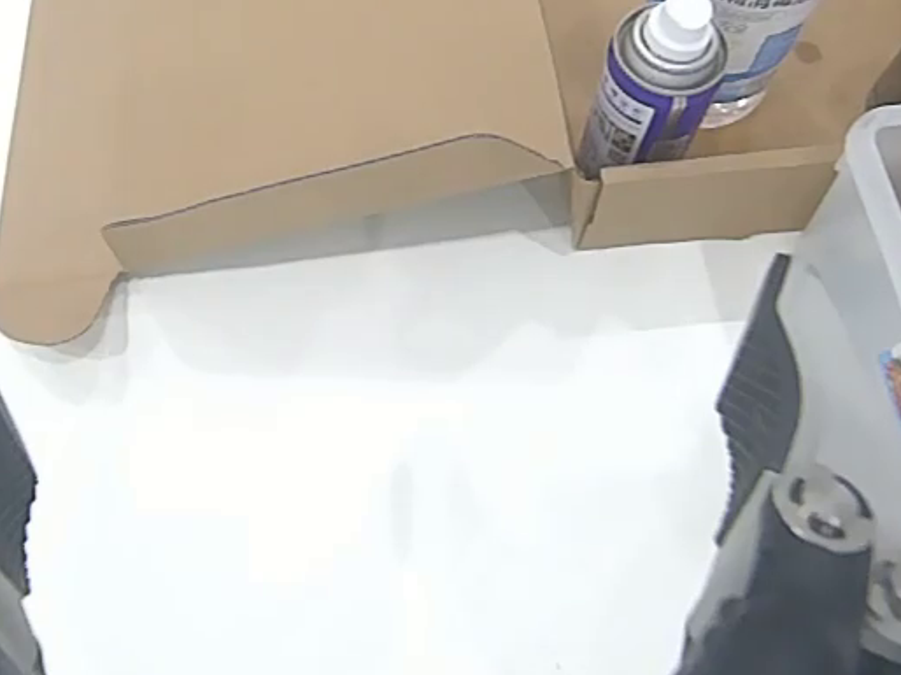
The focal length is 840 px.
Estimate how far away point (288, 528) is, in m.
0.34
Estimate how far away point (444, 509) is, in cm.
33.9
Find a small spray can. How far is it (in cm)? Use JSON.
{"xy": [668, 53], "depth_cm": 30.4}
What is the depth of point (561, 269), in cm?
38.0
